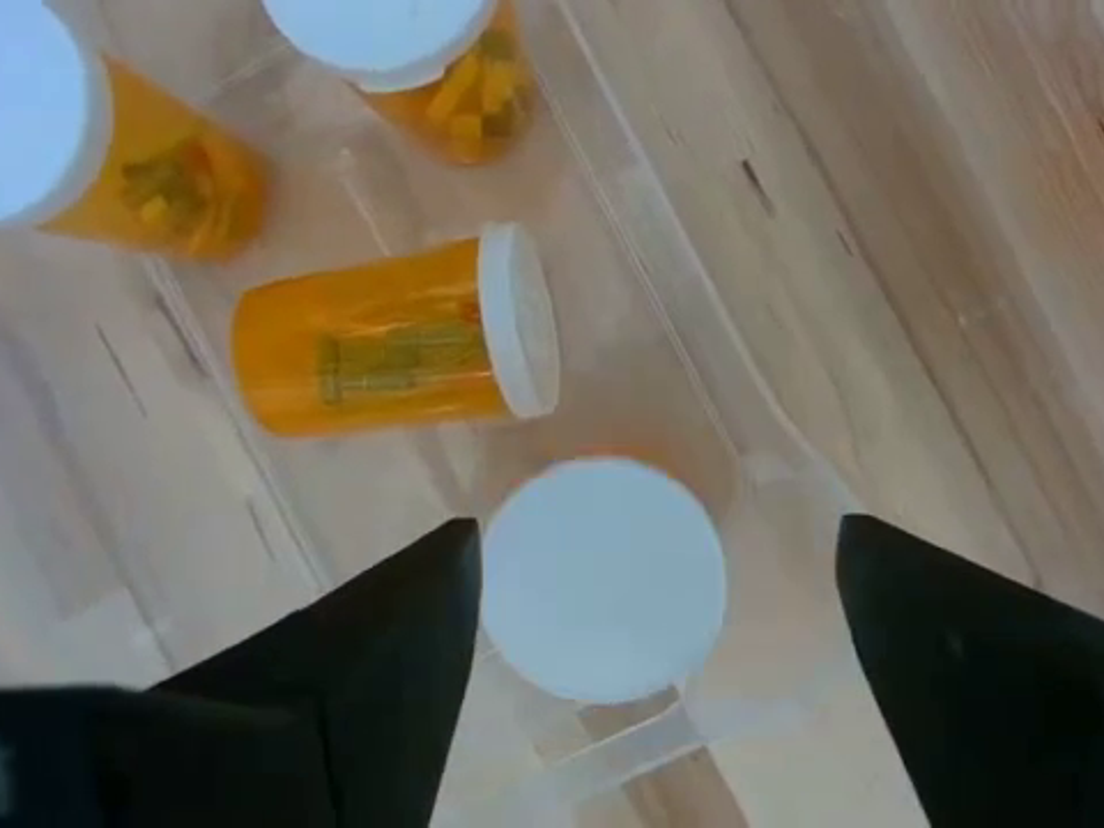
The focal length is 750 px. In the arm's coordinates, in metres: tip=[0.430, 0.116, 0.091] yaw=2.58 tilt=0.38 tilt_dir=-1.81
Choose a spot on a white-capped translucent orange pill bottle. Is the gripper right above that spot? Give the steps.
White-capped translucent orange pill bottle: pixel (601, 573)
Going straight down, the gripper lands at: (672, 529)
Offset right in the image ≈ -0.013 m
Offset up in the image ≈ -0.008 m
Image right, in the arm's axes = (cos(yaw), sin(yaw)) = (cos(2.58), sin(2.58)) = (-0.846, 0.533)
Image up, in the arm's axes = (-sin(yaw), cos(yaw)) = (-0.533, -0.846)
Move = offset right * image right + offset up * image up = -0.013 * (-0.846, 0.533) + (-0.008) * (-0.533, -0.846) = (0.015, 0.000) m
Goal = tip + move = (0.430, 0.116) + (0.015, 0.000) = (0.445, 0.116) m
Distance to move = sqrt(0.015^2 + 0.000^2) = 0.015 m
Lined up (within 0.02 m)? 0.015 < 0.02, so yes
